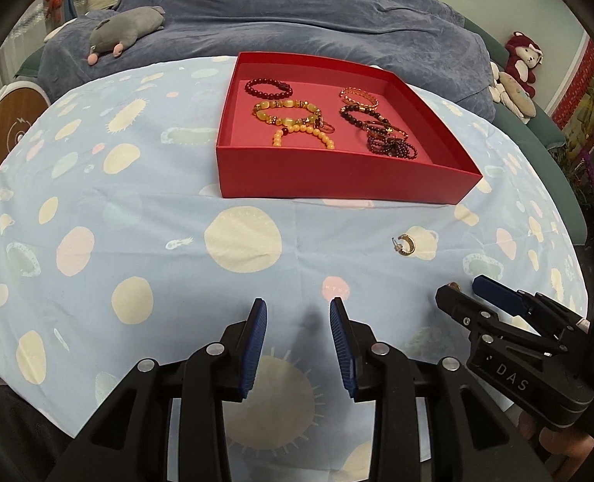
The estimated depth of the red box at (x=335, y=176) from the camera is 16.7 cm.
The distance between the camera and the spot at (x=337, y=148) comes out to 22.9 cm.
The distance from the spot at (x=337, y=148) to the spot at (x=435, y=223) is 12.3 cm.
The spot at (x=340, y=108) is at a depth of 27.6 cm.
